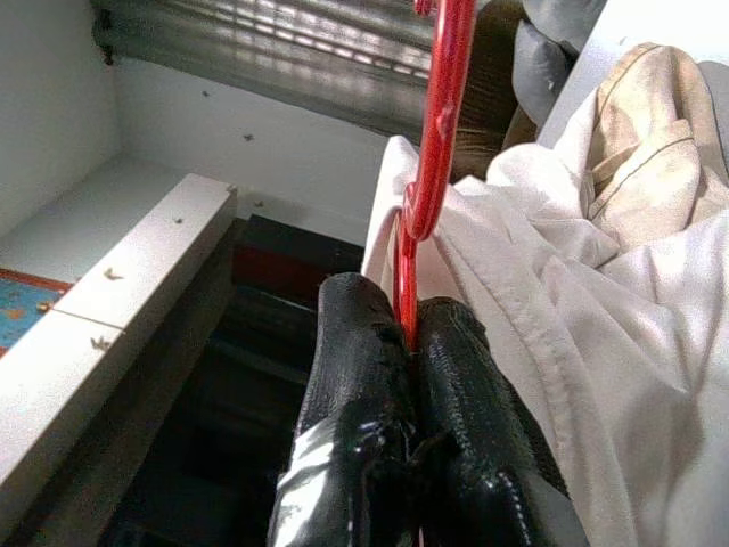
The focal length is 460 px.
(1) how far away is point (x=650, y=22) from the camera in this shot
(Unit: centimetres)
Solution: It's 38.1 cm away.
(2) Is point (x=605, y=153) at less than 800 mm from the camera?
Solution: yes
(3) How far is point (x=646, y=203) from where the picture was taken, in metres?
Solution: Looks like 0.258 m.
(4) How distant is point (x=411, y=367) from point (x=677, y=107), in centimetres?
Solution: Roughly 28.5 cm.
